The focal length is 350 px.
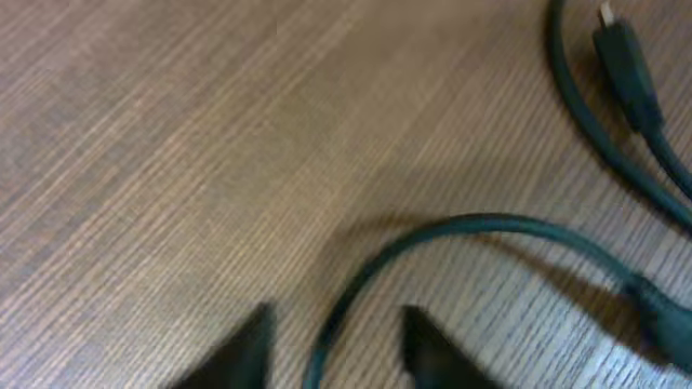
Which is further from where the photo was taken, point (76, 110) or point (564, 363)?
point (76, 110)

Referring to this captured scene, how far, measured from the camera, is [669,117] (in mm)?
140

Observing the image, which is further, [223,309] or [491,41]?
[491,41]

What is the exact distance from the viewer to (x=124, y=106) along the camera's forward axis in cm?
14.9

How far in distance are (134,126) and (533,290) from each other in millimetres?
169

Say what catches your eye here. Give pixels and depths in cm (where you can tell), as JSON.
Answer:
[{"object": "cable", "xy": [465, 226]}, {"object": "plug", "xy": [621, 54], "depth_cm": 12.9}]

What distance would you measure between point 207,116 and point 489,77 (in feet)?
0.393

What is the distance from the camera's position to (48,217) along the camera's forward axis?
0.448 feet

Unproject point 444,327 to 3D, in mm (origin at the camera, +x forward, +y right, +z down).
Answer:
(121, 35, 47)

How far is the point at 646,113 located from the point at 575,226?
0.049 m

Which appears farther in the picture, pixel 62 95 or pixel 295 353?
pixel 62 95

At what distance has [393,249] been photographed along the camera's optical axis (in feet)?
0.420

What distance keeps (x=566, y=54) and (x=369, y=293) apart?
0.429 ft

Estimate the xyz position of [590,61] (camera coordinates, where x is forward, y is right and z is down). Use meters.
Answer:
(0.147, 0.106, -0.056)

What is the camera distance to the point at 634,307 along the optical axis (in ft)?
0.396

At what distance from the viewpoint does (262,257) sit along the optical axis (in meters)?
0.130

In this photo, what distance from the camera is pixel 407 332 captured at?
8.6cm

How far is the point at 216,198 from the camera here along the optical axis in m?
0.137
